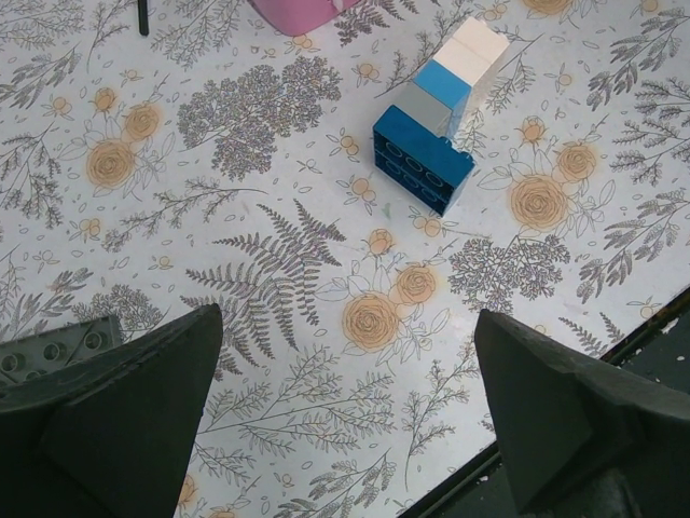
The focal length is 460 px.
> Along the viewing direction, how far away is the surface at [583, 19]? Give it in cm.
~35.0 centimetres
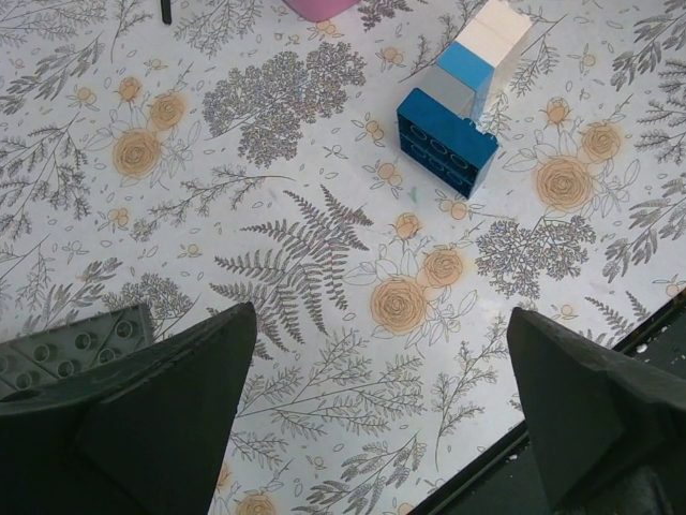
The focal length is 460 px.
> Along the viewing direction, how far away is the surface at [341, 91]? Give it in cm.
~35.8 centimetres
